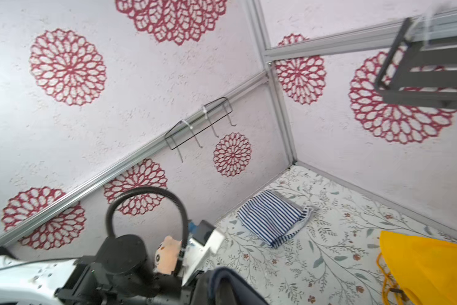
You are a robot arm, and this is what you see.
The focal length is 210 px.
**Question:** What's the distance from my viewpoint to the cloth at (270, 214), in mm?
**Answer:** Around 679 mm.

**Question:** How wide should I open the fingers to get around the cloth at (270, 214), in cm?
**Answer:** Close to 18.6 cm.

